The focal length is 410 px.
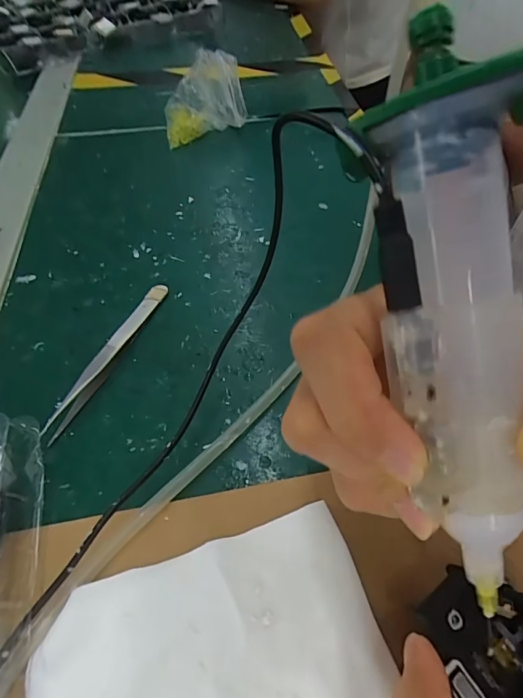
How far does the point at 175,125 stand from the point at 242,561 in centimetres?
37.1

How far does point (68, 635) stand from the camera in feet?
0.490

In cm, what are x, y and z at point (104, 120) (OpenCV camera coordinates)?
(-15.6, -22.7, 41.1)

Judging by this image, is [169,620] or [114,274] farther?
[114,274]

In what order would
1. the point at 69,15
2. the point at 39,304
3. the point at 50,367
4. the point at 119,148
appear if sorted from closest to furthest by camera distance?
the point at 50,367
the point at 39,304
the point at 119,148
the point at 69,15

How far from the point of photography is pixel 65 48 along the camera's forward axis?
48.9 cm

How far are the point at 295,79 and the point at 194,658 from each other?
21.08 inches

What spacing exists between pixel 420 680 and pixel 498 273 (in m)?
0.112

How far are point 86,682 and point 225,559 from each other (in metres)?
0.060

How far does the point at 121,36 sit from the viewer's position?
535 mm

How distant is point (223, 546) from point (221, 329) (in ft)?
0.402

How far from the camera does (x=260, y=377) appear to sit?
0.752ft

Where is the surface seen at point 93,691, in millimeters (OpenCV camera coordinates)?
(-58, 118, 142)

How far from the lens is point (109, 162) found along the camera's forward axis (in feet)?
1.201

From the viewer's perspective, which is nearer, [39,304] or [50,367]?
[50,367]

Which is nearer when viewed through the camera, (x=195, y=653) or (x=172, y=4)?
(x=195, y=653)

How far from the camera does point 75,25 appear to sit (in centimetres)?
54.3

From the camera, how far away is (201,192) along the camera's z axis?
336 millimetres

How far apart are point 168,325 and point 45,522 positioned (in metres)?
0.120

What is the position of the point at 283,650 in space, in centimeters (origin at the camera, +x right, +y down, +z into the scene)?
(0.8, 10.9, 15.0)

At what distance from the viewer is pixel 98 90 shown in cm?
46.2

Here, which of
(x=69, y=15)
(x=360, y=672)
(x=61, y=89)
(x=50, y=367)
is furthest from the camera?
(x=69, y=15)

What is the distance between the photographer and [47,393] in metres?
0.226
